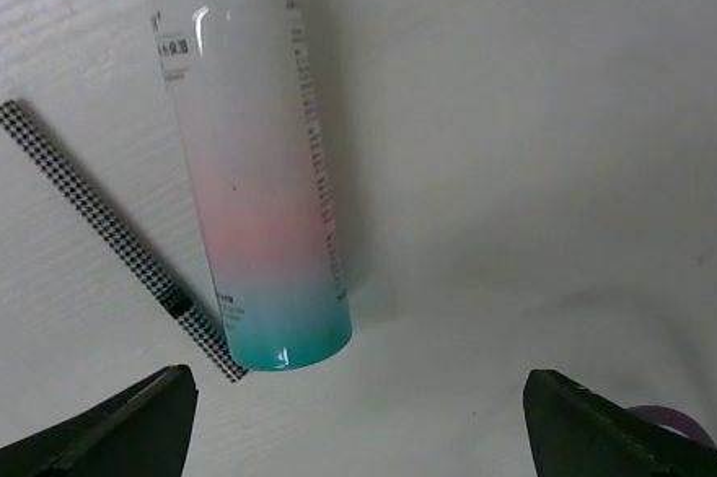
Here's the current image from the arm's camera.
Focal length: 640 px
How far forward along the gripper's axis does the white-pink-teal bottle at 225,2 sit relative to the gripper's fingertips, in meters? 0.09
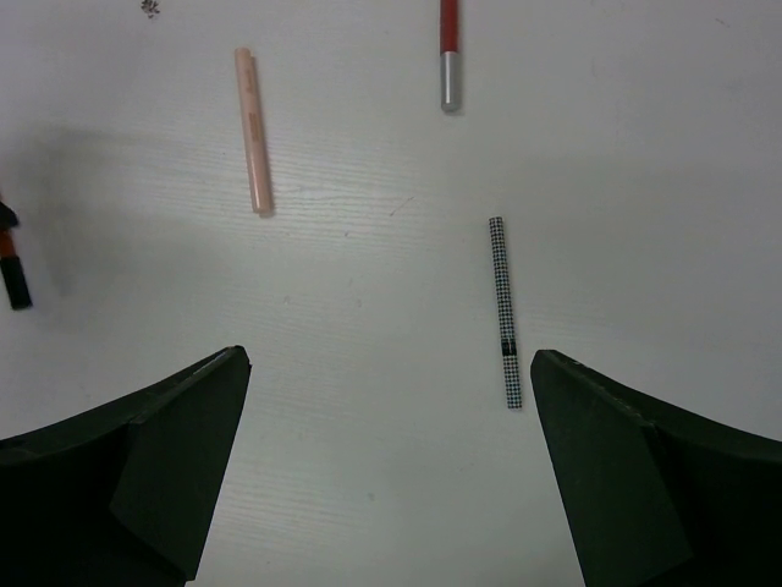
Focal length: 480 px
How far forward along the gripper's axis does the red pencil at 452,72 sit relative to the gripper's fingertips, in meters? 0.26
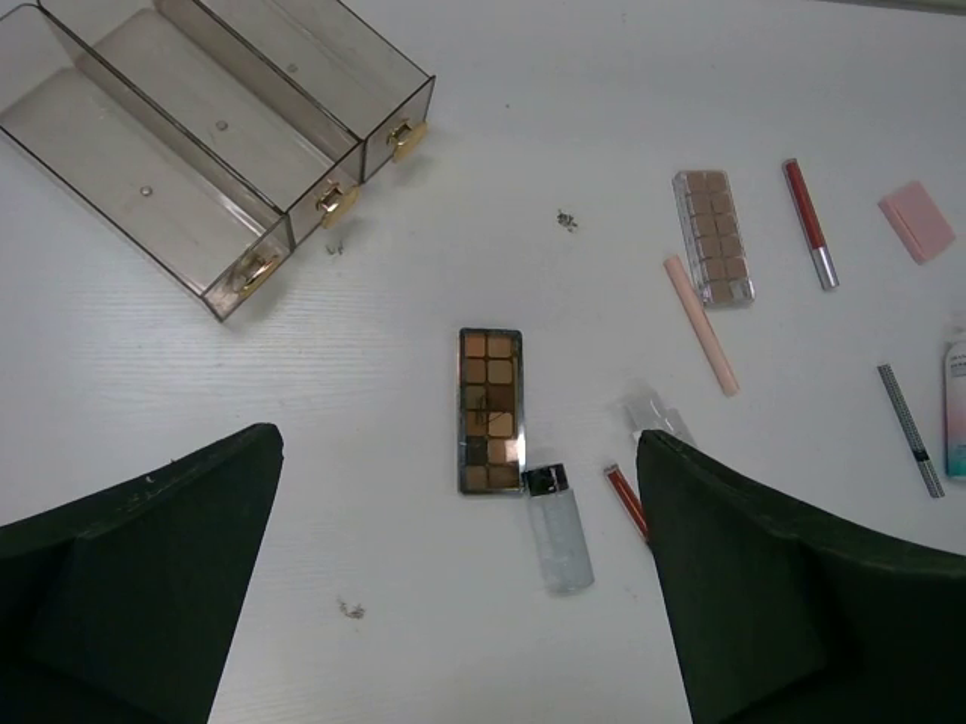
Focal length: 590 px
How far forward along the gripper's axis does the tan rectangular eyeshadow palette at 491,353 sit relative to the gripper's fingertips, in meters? 0.23
